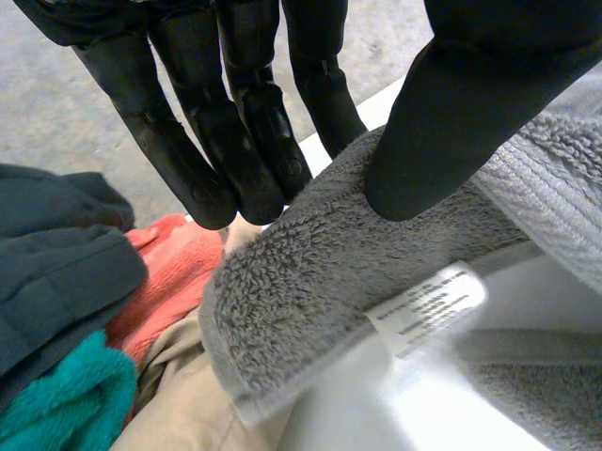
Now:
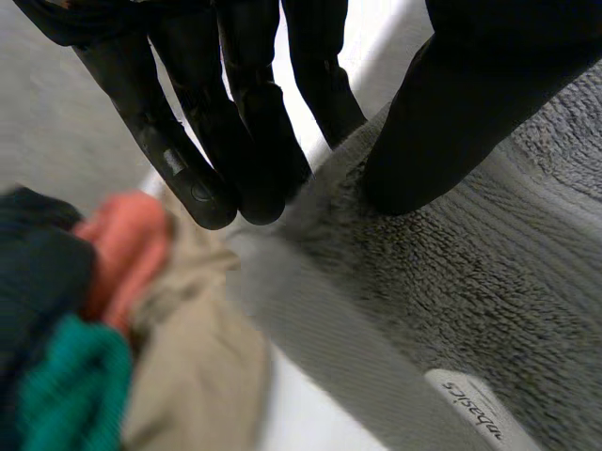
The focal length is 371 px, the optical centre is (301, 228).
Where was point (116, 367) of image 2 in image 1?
[116, 402]
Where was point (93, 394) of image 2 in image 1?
[81, 424]
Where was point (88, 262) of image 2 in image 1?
[137, 279]
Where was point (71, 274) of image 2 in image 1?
[117, 286]
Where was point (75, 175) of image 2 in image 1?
[141, 177]
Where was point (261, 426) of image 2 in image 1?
out of view
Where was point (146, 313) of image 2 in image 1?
[165, 351]
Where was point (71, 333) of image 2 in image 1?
[91, 348]
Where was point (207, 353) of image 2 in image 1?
[220, 431]
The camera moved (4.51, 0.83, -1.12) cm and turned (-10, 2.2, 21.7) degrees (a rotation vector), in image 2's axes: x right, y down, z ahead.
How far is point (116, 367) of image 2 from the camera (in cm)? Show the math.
In image 1: (116, 402)
Lens distortion: small
With the camera's turn undone = (116, 402) rotated by (10, -2.2, -21.7) degrees = (175, 385)
Disparity in x = 175 - 116 = 59 px
Pixels from centre = 175 - 301 = -126 px
Depth = (focal length × move right - pixels from centre × move ahead) / disparity = (371 × 4.51 - (-126) × (-1.12)) / 59 = (1673.21 - 141.12) / 59 = 1532.09 / 59 = 26.0 cm
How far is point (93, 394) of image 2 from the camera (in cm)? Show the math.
In image 1: (81, 424)
Lens distortion: small
With the camera's turn undone = (81, 424) rotated by (10, -2.2, -21.7) degrees = (153, 415)
Disparity in x = 153 - 93 = 60 px
Pixels from centre = 153 - 301 = -148 px
Depth = (focal length × move right - pixels from centre × move ahead) / disparity = (371 × 4.51 - (-148) × (-1.12)) / 60 = (1673.21 - 165.76) / 60 = 1507.45 / 60 = 25.1 cm
